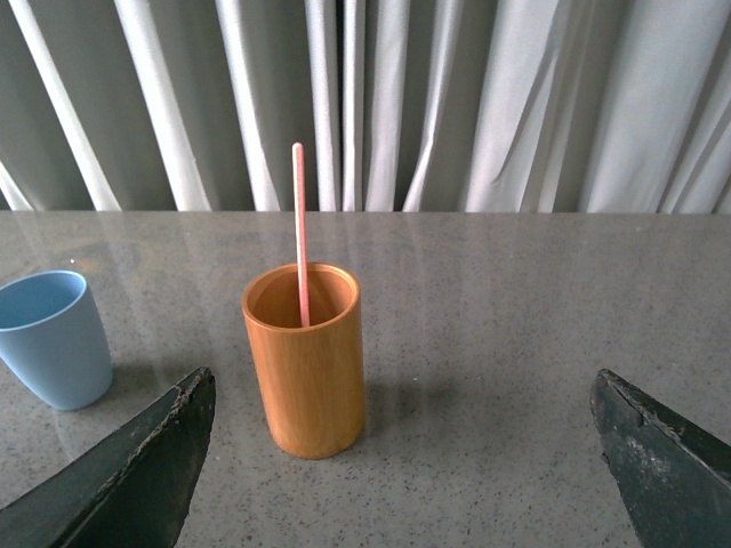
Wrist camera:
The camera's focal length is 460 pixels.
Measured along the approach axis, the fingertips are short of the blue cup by 20 cm.
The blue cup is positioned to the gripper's left.
